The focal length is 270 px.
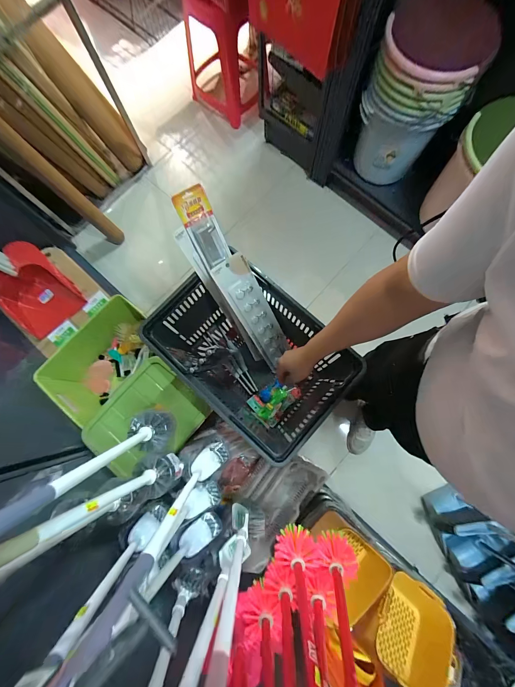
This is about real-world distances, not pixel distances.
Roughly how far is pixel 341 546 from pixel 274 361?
0.489 m

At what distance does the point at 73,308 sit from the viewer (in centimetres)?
133.3

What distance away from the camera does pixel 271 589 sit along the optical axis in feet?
1.761

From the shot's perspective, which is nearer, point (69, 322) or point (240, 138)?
point (69, 322)

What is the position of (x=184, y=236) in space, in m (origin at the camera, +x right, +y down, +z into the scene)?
(-0.162, -0.233, 0.616)

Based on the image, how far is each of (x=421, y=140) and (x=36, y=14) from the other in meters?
1.596

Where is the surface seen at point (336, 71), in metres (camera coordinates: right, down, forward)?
(0.316, -1.079, 1.127)

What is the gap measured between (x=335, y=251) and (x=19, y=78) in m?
1.820

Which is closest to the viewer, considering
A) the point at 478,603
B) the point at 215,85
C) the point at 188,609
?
the point at 188,609

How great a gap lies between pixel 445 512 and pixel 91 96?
2411mm

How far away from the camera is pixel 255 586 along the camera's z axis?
1.892ft

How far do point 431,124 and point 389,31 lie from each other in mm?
376

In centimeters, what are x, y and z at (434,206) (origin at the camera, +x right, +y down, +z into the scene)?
(79.7, -60.6, 124.1)

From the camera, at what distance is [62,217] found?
4.613ft

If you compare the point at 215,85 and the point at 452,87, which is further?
the point at 215,85

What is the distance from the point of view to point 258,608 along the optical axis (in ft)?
1.780

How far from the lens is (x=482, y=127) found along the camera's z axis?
1.025 metres

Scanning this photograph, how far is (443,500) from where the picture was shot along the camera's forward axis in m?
1.137

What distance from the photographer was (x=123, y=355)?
1134mm

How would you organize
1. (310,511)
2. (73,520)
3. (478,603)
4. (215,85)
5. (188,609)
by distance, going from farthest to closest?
1. (215,85)
2. (478,603)
3. (310,511)
4. (188,609)
5. (73,520)

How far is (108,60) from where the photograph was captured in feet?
5.652

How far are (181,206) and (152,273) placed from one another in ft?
4.068

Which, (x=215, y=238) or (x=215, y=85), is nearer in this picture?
(x=215, y=238)
